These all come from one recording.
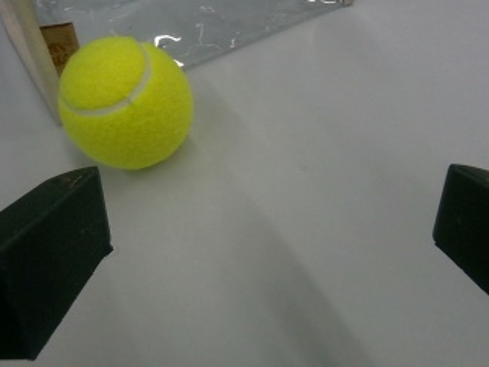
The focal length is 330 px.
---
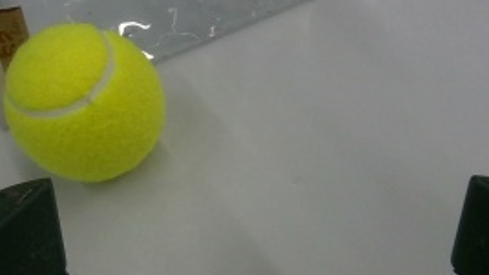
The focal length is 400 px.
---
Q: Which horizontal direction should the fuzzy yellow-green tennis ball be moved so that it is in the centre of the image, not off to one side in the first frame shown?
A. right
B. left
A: A.
